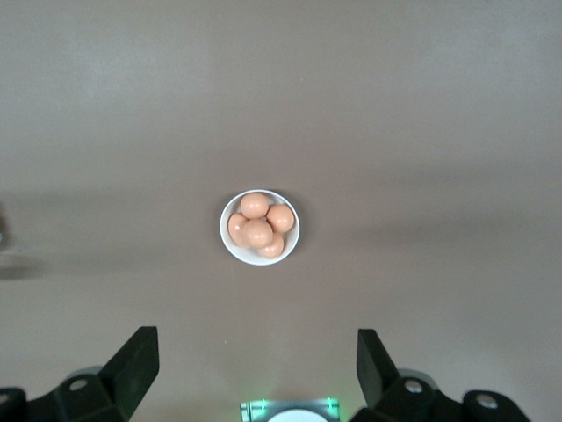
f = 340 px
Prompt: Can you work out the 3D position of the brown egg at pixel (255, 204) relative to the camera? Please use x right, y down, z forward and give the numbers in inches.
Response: (-1.6, -0.5, 19.5)

